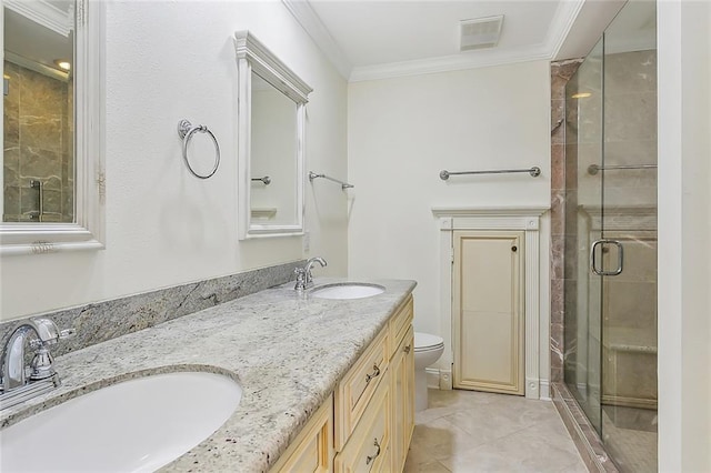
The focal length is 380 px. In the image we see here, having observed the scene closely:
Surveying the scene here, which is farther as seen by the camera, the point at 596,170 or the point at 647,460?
the point at 596,170

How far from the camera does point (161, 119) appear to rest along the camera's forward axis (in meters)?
1.15

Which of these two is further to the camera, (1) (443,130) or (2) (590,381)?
(1) (443,130)

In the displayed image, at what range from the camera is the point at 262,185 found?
68.2 inches

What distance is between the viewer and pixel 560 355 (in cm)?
257

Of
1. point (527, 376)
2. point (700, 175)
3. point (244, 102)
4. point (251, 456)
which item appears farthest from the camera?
point (527, 376)

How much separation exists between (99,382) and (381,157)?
2485 mm

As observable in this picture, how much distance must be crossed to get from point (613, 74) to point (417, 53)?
1.23m

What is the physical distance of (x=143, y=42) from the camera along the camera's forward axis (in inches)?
42.7

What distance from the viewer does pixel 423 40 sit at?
98.6 inches

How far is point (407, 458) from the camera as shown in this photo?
6.35ft

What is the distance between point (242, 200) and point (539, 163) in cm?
205

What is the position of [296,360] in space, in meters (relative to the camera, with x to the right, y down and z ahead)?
(-0.13, 0.27, 0.82)

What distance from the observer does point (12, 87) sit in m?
0.76

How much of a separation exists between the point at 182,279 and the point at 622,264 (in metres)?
2.04

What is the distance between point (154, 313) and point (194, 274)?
21cm

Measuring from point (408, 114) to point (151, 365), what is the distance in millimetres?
2539

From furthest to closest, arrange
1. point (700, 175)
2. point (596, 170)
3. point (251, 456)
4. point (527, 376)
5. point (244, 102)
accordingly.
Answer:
point (527, 376) > point (596, 170) > point (244, 102) > point (700, 175) > point (251, 456)

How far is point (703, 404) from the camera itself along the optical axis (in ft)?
3.31

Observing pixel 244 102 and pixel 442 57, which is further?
pixel 442 57

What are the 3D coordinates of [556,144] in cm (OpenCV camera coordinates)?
(136, -62, 258)

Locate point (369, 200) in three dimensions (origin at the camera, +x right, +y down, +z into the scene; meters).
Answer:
(0.11, -0.28, 2.95)

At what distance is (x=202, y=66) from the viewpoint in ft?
4.39
